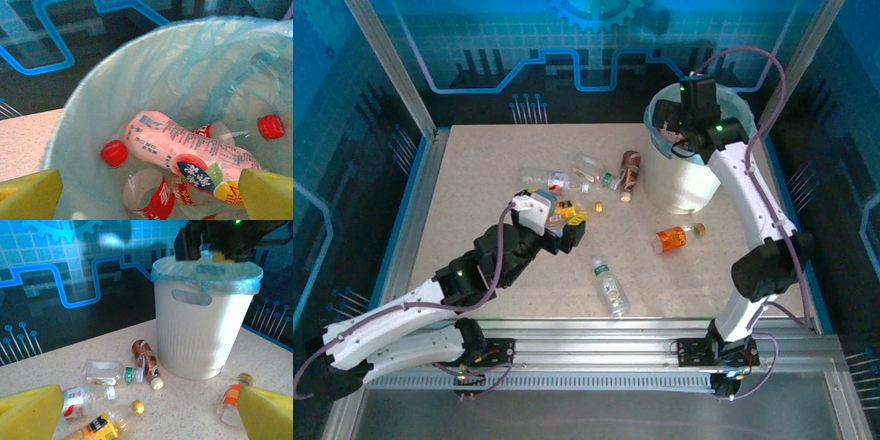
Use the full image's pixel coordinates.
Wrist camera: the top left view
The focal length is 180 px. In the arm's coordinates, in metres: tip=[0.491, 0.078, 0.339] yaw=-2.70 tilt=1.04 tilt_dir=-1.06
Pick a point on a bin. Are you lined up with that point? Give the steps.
Bin: at (87, 110)
Going straight down, the gripper lands at: (165, 208)
Offset right in the picture ≈ -0.062 m
Offset up in the picture ≈ 0.072 m
Picture right, in the arm's axes = (cos(yaw), sin(yaw)) = (cos(-2.70), sin(-2.70)) = (-0.904, -0.427)
Picture up, in the arm's axes = (-sin(yaw), cos(yaw)) = (0.427, -0.904)
Move = offset right × picture right + offset up × picture up = -0.062 × (-0.904, -0.427) + 0.072 × (0.427, -0.904) = (0.087, -0.039) m
Goal = tip + move = (0.491, 0.078) + (0.087, -0.039) = (0.578, 0.039) m
Distance to move = √(0.087² + (-0.039)²) = 0.095 m
Lined up (within 0.02 m)? 0.095 ≥ 0.02, so no
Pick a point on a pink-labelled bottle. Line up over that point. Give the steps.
Pink-labelled bottle: at (184, 146)
Going straight down, the gripper lands at: (165, 208)
Offset right in the picture ≈ 0.029 m
Offset up in the picture ≈ 0.061 m
Picture right, in the arm's axes = (cos(yaw), sin(yaw)) = (cos(-2.70), sin(-2.70)) = (-0.904, -0.427)
Picture up, in the arm's axes = (-sin(yaw), cos(yaw)) = (0.427, -0.904)
Move = offset right × picture right + offset up × picture up = 0.029 × (-0.904, -0.427) + 0.061 × (0.427, -0.904) = (0.000, -0.068) m
Goal = tip + move = (0.491, 0.078) + (0.000, -0.068) = (0.491, 0.010) m
Distance to move = √(0.000² + (-0.068)²) = 0.068 m
Lined up before the move (within 0.02 m)? 0.068 ≥ 0.02, so no
